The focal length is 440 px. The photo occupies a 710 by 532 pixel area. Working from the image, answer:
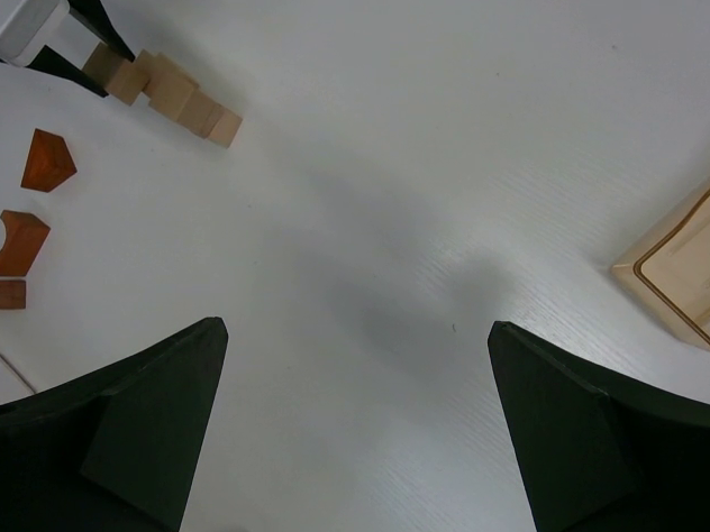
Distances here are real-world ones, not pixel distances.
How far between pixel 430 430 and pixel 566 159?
233 mm

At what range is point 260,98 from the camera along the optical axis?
394 mm

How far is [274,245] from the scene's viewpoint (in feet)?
1.26

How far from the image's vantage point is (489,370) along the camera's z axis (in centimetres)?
33.6

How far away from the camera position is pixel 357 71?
0.37 metres

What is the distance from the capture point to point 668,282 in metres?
0.31

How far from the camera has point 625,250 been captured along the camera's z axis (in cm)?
31.6

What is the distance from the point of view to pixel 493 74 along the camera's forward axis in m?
0.34

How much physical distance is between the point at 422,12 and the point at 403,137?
0.10m

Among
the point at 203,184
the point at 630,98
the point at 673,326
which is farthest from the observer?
the point at 203,184

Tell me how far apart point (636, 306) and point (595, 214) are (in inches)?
2.85

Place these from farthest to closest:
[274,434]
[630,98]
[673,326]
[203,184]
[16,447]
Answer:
[203,184] > [274,434] > [630,98] > [673,326] > [16,447]

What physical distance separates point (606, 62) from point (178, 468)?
0.37m

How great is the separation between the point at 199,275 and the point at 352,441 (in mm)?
199

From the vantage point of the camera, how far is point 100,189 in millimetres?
434

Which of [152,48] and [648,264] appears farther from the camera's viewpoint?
[152,48]

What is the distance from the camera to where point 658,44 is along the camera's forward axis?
31.5 centimetres

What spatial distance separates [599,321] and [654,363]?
4.6 cm

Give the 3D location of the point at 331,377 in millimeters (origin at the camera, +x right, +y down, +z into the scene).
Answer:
(-19, 93, 368)

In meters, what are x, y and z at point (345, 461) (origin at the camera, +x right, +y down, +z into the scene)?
(-0.008, 0.162, 0.363)

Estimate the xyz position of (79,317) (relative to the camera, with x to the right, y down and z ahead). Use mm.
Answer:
(-272, 50, 436)

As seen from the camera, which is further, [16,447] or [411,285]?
[411,285]

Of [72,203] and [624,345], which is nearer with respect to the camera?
[624,345]
